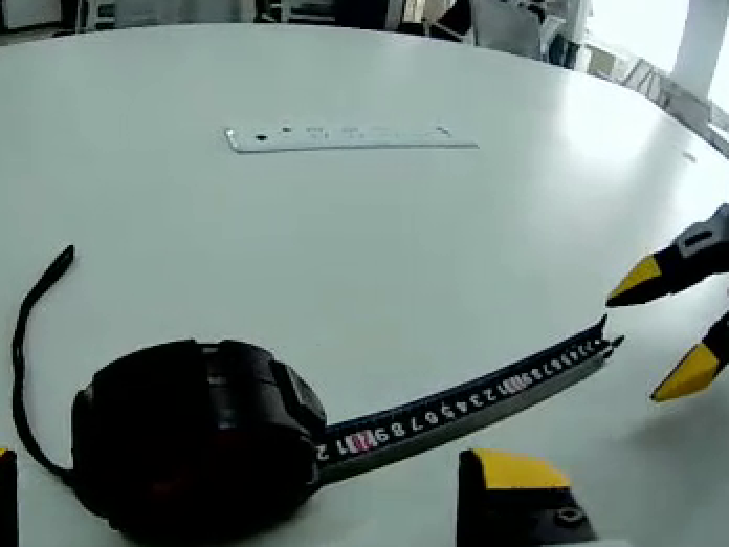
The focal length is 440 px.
The distance between the lens and the case @ 193,436 is 105 mm.
The distance between the lens and point 65,491 is 141 mm.
Between point 229,107 and point 577,460, the one closer to the camera is point 577,460.
Between point 556,95 and point 47,439, the more distant from the lens is point 556,95.
